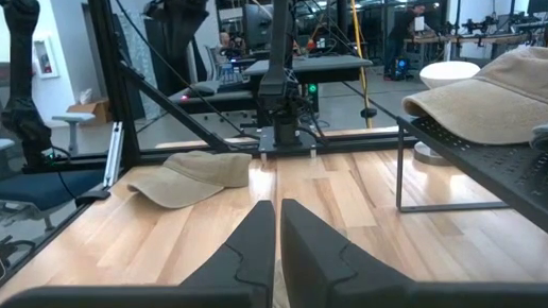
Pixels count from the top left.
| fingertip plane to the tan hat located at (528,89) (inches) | 8.8 |
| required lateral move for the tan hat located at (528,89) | right |
